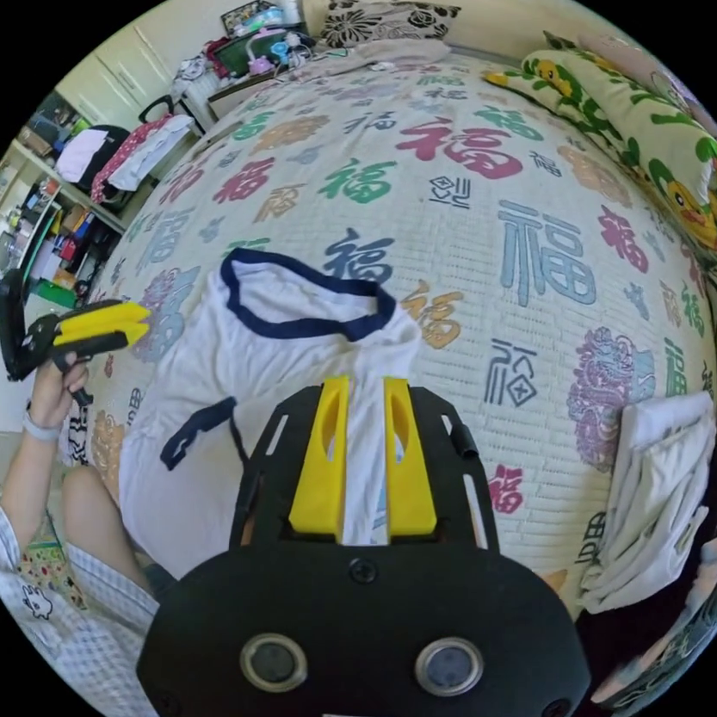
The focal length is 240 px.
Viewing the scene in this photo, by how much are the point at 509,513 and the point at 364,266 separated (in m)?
0.302

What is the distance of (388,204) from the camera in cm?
28.3

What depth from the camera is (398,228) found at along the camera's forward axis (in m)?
0.270

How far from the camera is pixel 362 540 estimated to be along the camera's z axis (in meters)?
0.198

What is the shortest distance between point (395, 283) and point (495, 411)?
0.165 m

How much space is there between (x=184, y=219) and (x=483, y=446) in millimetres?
642

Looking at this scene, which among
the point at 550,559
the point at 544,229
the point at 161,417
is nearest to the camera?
the point at 550,559

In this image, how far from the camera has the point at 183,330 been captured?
0.304 m

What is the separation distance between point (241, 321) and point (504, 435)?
0.318m

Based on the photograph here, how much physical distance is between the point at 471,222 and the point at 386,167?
160 millimetres

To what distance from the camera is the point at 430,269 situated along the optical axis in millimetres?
249

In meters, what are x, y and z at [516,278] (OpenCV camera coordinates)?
(0.175, -0.093, 0.231)

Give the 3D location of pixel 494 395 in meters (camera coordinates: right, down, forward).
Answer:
(0.131, 0.033, 0.209)

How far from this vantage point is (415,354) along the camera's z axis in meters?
0.232

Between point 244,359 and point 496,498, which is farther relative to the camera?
point 244,359

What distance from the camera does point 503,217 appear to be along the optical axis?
0.253m

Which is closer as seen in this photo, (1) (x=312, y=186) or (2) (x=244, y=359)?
(2) (x=244, y=359)

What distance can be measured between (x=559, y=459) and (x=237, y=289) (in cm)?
42.7

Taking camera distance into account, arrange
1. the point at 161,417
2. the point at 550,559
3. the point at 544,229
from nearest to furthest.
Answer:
1. the point at 550,559
2. the point at 544,229
3. the point at 161,417

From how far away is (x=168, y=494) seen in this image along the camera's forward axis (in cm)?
25.3

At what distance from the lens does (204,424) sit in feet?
0.851

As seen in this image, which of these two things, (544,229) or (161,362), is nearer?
(544,229)

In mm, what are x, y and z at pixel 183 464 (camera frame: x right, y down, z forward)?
(-238, 136, 256)
